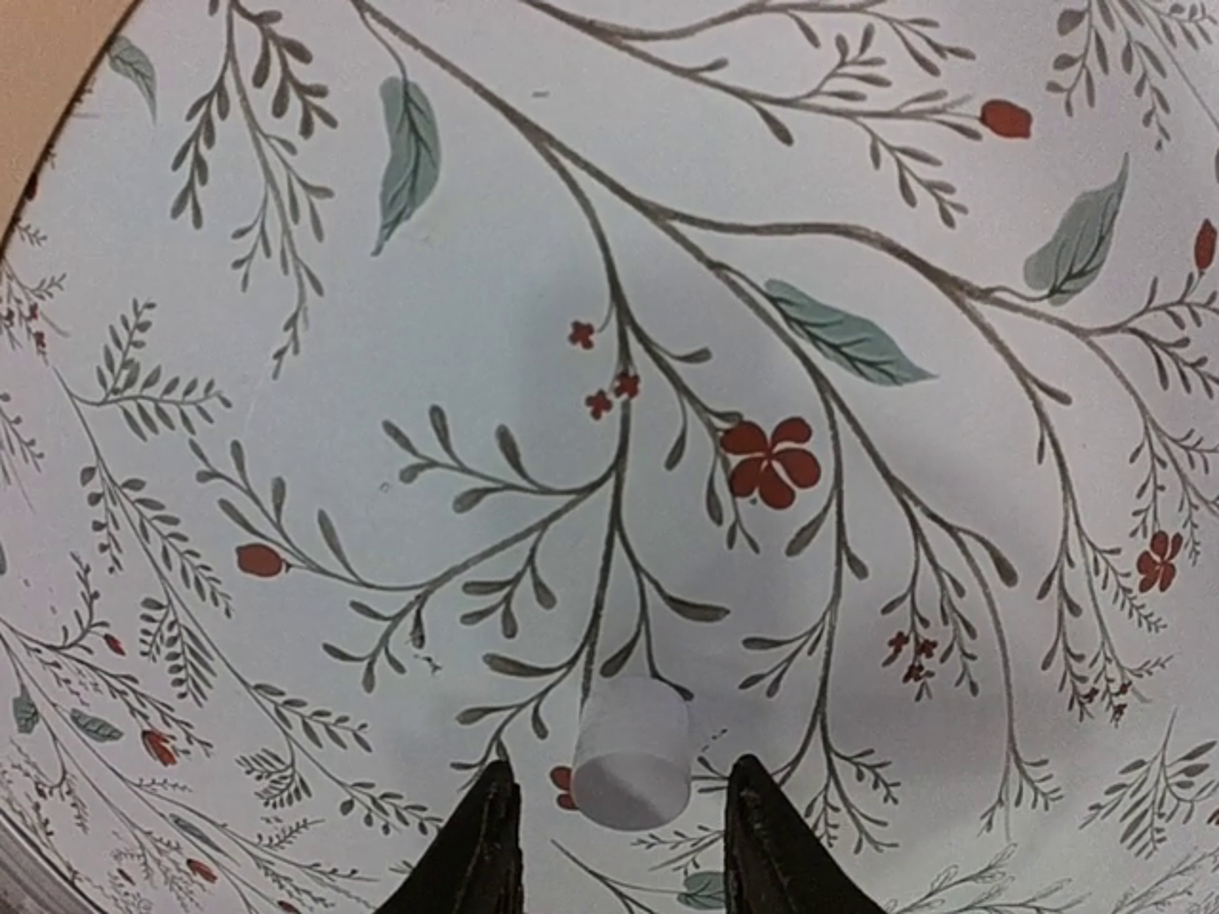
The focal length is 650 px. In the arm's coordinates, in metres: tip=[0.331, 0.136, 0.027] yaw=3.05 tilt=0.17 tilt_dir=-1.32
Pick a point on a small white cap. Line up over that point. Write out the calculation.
Small white cap: pixel (633, 762)
Going straight down, the gripper lands at: (620, 780)
Gap right in the picture ≈ 0.003 m
Gap up in the picture ≈ 0.004 m
Picture right, in the arm's axes = (cos(yaw), sin(yaw)) = (cos(3.05), sin(3.05)) = (-0.996, 0.091)
Picture up, in the arm's axes = (-sin(yaw), cos(yaw)) = (-0.091, -0.996)
Move = gap right × picture right + gap up × picture up = 0.003 × (-0.996, 0.091) + 0.004 × (-0.091, -0.996) = (-0.003, -0.004) m
New position = tip + move = (0.331, 0.136) + (-0.003, -0.004) = (0.328, 0.132) m
Distance to move = √((-0.003)² + (-0.004)²) = 0.005 m
Already lined up (within 0.02 m)? 0.005 < 0.02, so yes
